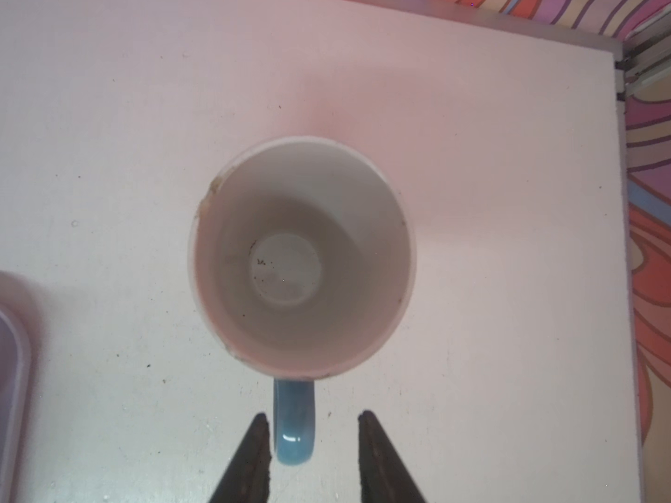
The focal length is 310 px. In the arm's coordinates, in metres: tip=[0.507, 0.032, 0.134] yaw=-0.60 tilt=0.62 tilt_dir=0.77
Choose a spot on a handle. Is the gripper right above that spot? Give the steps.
Handle: at (294, 393)
Spot straight below the gripper: (294, 400)
Error right in the image: about 0.000 m
Error up in the image: about 0.002 m
Image right, in the arm's axes = (cos(yaw), sin(yaw)) = (cos(-0.60), sin(-0.60)) = (0.825, -0.565)
Image up, in the arm's axes = (-sin(yaw), cos(yaw)) = (0.565, 0.825)
Move = error right * image right + error up * image up = 0.000 * (0.825, -0.565) + 0.002 * (0.565, 0.825) = (0.001, 0.002) m
Goal = tip + move = (0.507, 0.032) + (0.001, 0.002) = (0.508, 0.034) m
Length of the move = sqrt(0.001^2 + 0.002^2) = 0.002 m
Lined up (within 0.02 m)? 0.002 < 0.02, so yes
